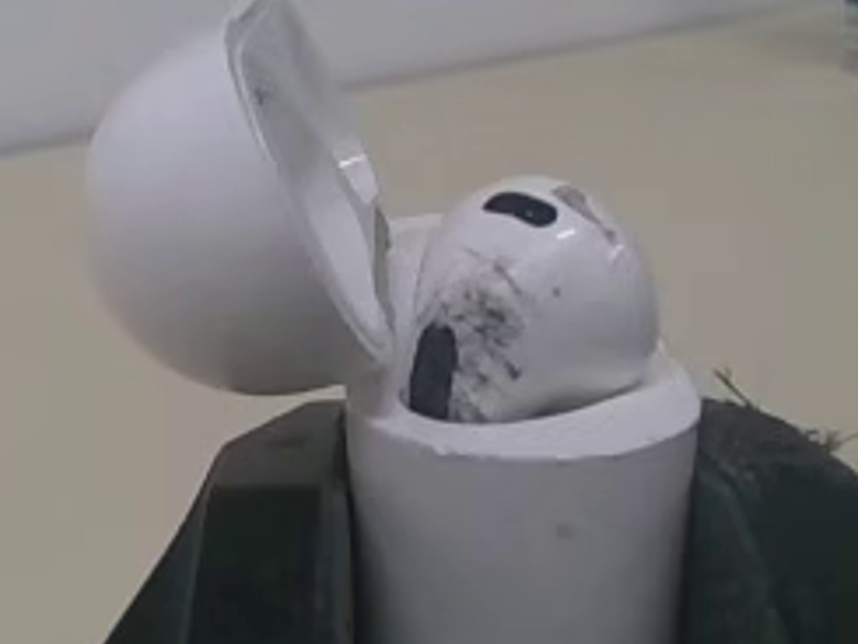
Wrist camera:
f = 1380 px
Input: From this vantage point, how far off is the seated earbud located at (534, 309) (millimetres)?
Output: That's 76 millimetres.
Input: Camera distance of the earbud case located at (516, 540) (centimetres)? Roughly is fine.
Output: Roughly 7 centimetres.
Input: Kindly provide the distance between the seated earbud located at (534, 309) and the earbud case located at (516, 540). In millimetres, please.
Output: Roughly 13 millimetres in a straight line.
